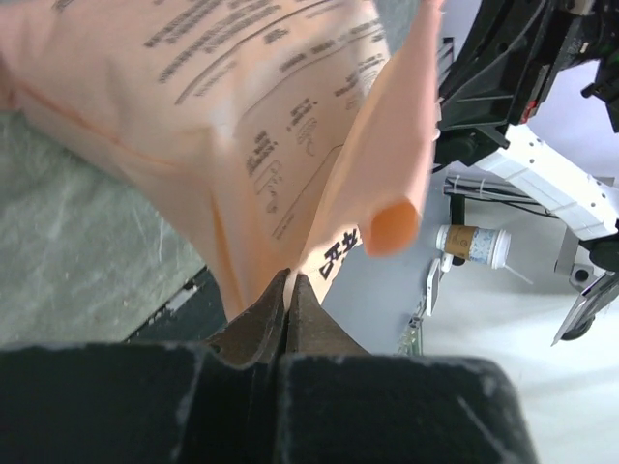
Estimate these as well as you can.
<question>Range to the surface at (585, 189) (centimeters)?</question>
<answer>Close to 47.2 centimeters.</answer>
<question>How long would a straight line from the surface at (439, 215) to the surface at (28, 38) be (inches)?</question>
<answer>About 32.3 inches, straight-line.</answer>
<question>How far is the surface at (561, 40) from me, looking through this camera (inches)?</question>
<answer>Roughly 10.7 inches from the viewpoint.</answer>
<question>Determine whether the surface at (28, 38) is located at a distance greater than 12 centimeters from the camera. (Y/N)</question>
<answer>Y</answer>
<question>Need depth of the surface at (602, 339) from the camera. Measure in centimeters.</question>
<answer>Roughly 94.5 centimeters.</answer>
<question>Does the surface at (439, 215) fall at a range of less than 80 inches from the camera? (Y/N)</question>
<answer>Y</answer>
